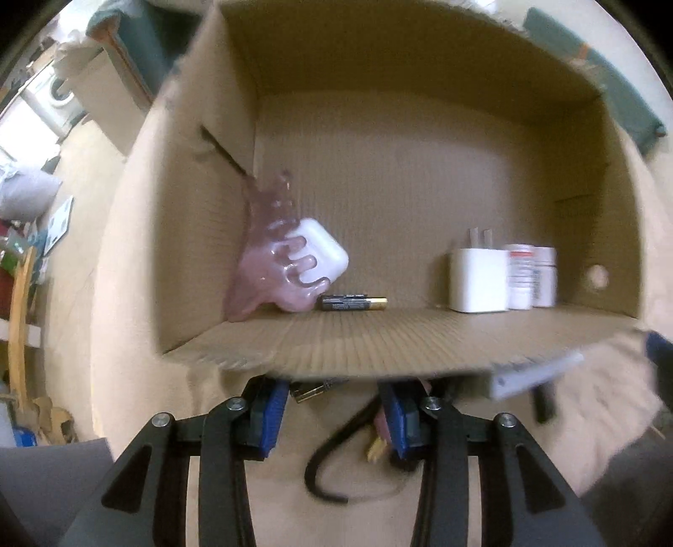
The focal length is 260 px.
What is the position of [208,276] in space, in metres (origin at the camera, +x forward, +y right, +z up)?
(0.114, -0.060, 0.005)

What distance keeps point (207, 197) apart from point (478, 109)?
21.2 centimetres

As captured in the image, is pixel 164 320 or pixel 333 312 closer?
pixel 164 320

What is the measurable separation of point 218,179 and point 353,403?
14.6cm

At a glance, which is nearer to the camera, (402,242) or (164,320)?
(164,320)

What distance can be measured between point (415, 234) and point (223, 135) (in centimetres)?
13.1

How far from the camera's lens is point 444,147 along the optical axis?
0.155 metres

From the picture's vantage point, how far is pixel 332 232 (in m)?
0.159

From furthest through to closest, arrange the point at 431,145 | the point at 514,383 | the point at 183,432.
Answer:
the point at 431,145 → the point at 514,383 → the point at 183,432

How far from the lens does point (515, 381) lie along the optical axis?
4.58 inches

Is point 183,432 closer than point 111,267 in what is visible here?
Yes

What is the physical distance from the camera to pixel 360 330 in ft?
0.383

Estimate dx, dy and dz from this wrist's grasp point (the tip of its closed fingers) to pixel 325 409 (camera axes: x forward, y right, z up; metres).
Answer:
(0.009, -0.004, -0.037)

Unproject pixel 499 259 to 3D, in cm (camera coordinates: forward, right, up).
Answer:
(13.7, 10.3, 1.6)

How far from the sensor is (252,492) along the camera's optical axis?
123mm

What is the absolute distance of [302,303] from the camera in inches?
5.81

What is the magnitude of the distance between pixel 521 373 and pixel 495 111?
0.675 ft

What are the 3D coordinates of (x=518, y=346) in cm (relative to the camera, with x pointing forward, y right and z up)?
(8.3, 7.5, -2.4)

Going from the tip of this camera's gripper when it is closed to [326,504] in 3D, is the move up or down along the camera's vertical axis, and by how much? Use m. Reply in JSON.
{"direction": "down", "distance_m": 0.103}

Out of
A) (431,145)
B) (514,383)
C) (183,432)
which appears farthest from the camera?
(431,145)

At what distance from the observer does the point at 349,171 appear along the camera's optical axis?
158 millimetres

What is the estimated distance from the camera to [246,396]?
3.21 inches

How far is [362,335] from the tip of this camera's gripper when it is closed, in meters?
0.028

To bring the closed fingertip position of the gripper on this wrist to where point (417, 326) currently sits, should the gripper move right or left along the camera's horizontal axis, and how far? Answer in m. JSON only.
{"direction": "right", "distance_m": 0.041}

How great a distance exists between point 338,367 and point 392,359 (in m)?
0.019

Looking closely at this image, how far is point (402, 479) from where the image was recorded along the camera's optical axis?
0.414ft

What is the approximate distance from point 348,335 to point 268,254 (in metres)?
0.067
